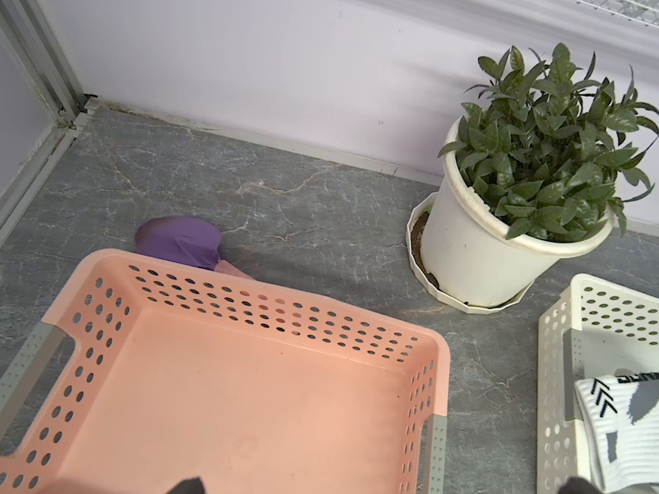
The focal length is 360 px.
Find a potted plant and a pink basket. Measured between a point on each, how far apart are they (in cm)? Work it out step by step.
Potted plant: at (529, 204), depth ≈ 29.8 cm
Pink basket: at (260, 388), depth ≈ 33.9 cm
Gap in the image plane ≈ 27.8 cm
Depth gap = 33.9 - 29.8 = 4.1 cm
Straight-line distance = √(gap in the image plane² + depth gap²) = √(27.8² + 4.1²) = 28.1 cm
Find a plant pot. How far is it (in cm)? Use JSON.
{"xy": [483, 267], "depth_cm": 35.4}
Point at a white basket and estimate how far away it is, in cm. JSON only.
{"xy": [608, 328], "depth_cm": 43.8}
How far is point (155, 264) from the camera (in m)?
0.293
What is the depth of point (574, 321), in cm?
33.8
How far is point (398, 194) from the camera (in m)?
0.487
